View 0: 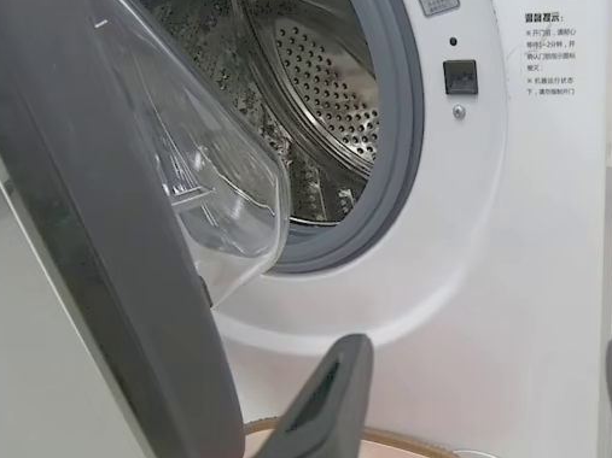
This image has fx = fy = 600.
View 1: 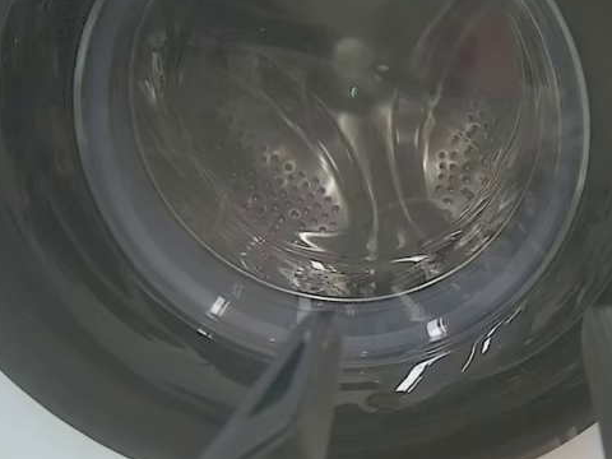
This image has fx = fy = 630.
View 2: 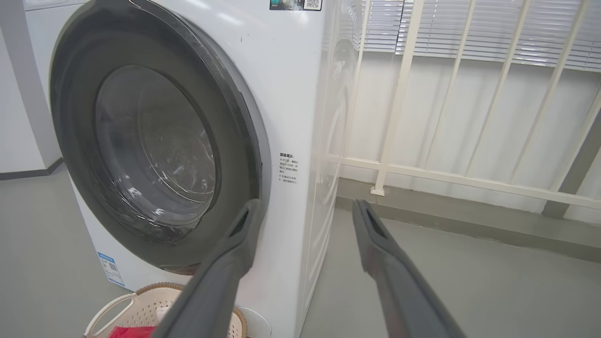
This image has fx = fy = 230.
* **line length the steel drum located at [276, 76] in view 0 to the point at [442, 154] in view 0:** 464 mm
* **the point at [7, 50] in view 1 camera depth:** 351 mm
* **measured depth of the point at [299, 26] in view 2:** 285 mm
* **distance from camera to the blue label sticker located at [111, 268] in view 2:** 623 mm
